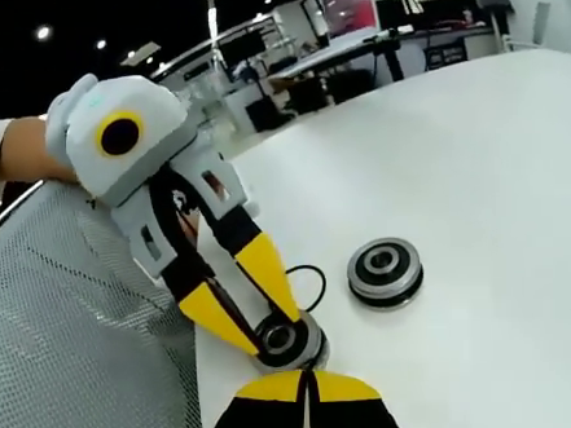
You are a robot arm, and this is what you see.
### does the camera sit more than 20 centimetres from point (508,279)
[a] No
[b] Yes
[a] No

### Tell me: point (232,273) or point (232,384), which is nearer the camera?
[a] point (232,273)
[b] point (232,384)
[b] point (232,384)

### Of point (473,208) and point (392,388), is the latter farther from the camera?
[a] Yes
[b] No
[b] No

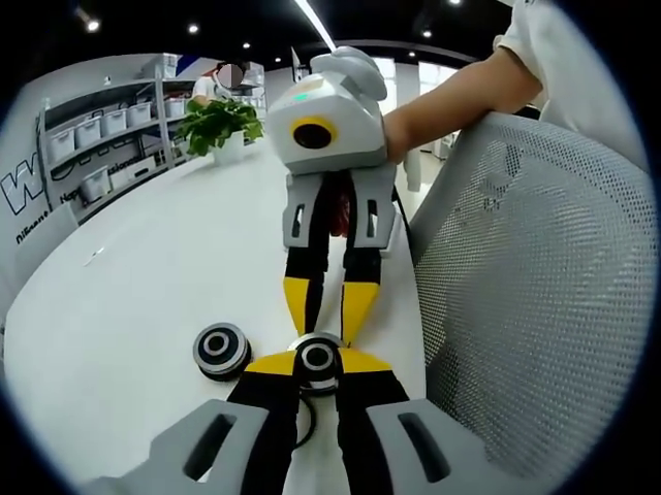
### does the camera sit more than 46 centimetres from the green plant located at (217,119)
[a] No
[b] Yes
[b] Yes

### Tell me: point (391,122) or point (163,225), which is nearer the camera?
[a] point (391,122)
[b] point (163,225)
[a] point (391,122)

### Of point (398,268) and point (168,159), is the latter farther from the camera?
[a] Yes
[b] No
[a] Yes

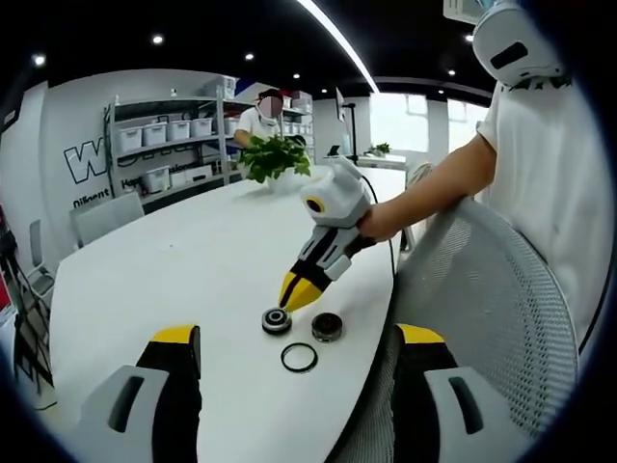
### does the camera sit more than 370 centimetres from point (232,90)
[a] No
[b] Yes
[a] No

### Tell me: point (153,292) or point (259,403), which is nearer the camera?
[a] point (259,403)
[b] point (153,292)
[a] point (259,403)

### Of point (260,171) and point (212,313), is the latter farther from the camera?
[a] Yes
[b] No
[b] No

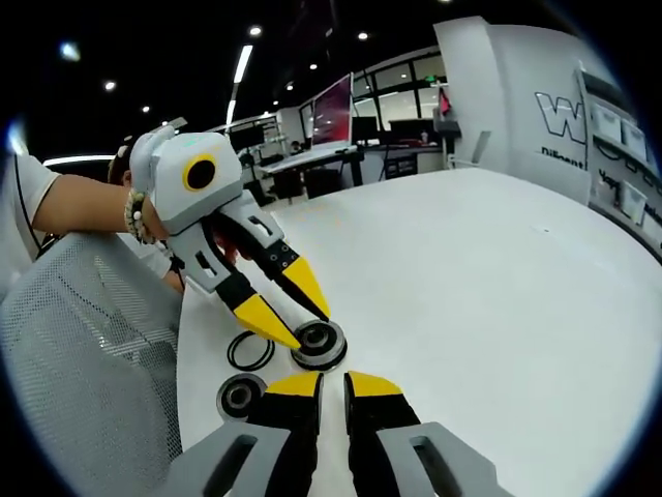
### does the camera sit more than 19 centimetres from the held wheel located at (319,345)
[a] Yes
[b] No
[b] No

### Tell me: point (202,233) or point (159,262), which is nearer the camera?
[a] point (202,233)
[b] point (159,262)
[a] point (202,233)

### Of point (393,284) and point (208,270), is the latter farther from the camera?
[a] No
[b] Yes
[a] No

